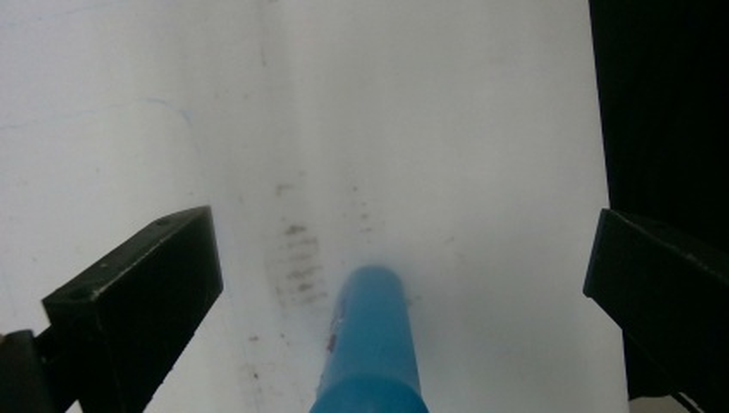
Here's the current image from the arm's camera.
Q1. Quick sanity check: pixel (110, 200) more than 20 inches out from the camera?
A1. No.

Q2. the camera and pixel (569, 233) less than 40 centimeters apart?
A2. Yes.

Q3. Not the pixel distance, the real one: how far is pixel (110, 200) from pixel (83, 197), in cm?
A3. Close to 2 centimeters.

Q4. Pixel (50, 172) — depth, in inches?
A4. About 11 inches from the camera.

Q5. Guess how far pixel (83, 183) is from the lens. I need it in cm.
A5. Its depth is about 29 centimeters.

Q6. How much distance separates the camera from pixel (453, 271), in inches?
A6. Somewhere near 11 inches.

